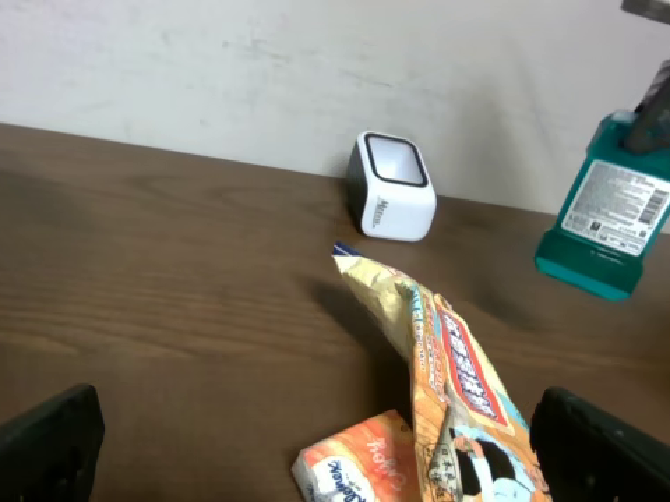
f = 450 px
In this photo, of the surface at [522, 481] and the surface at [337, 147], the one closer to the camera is the surface at [522, 481].
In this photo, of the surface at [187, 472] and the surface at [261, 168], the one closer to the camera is the surface at [187, 472].
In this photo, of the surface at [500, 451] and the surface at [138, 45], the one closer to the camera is the surface at [500, 451].
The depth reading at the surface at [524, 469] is 25 centimeters.
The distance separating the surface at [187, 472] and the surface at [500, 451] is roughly 17 centimeters.
